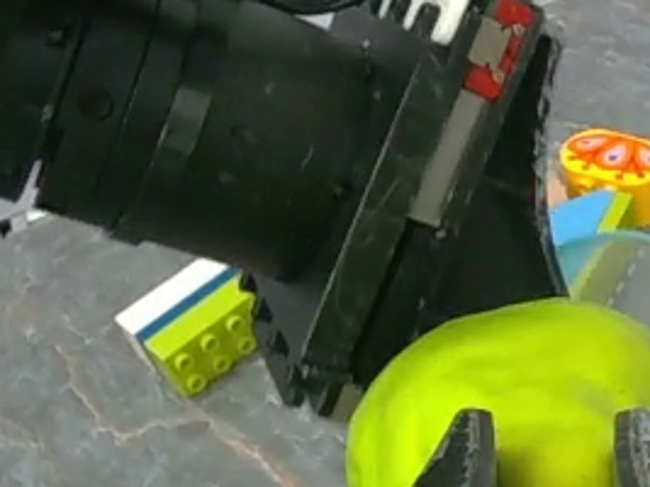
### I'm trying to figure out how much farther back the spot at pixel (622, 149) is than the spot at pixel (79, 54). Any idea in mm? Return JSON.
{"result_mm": 367}

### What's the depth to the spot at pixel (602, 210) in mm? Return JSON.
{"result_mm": 539}

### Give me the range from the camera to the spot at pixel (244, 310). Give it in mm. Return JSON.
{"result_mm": 565}

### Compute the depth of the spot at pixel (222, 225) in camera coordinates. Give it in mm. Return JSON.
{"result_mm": 220}

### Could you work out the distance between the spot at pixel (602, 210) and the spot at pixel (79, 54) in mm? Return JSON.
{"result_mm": 385}

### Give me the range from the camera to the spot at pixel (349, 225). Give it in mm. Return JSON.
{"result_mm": 217}

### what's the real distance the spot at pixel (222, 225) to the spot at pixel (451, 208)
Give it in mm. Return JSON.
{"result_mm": 46}

